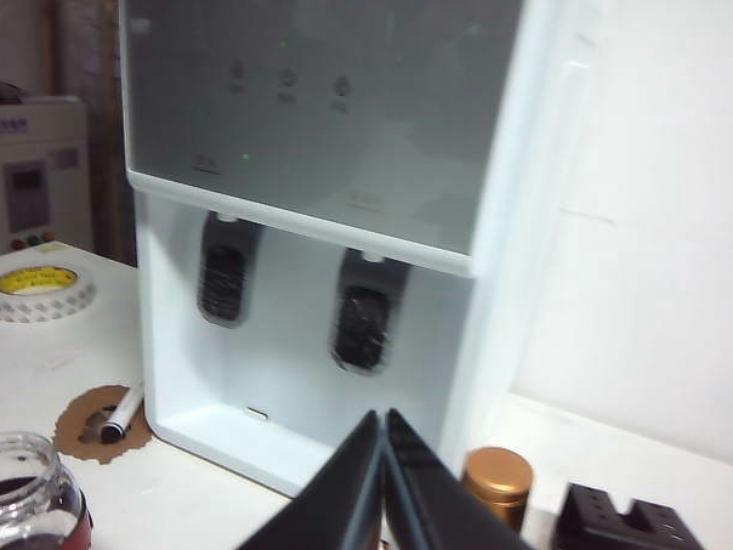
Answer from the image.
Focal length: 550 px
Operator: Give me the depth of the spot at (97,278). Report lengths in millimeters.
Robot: 712 millimeters.
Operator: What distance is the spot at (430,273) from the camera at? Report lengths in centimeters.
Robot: 31.9 centimeters.
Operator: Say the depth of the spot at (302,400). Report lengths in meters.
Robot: 0.431 meters.
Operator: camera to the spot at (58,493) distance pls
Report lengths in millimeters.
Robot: 250 millimeters.
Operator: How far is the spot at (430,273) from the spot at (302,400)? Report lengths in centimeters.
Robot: 17.2 centimeters.
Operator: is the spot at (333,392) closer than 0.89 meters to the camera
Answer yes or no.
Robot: Yes.
